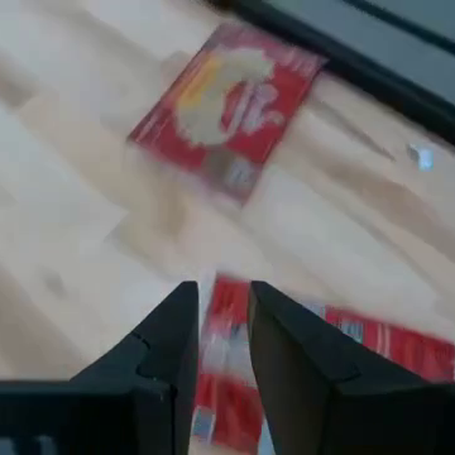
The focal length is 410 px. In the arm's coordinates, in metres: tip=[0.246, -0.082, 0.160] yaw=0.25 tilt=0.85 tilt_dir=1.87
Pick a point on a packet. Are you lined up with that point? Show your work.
Packet: at (228, 321)
Going straight down, the gripper lands at: (218, 385)
Error right in the image ≈ 0.008 m
Error up in the image ≈ 0.040 m
Image right, in the arm's axes = (cos(yaw), sin(yaw)) = (cos(0.25), sin(0.25)) = (0.969, 0.247)
Image up, in the arm's axes = (-sin(yaw), cos(yaw)) = (-0.247, 0.969)
Move = error right × image right + error up × image up = 0.008 × (0.969, 0.247) + 0.040 × (-0.247, 0.969) = (-0.002, 0.041) m
New position = tip + move = (0.246, -0.082) + (-0.002, 0.041) = (0.244, -0.041) m
Distance to move = √((-0.002)² + 0.041²) = 0.041 m
Lined up (within 0.02 m)? 0.041 ≥ 0.02, so no
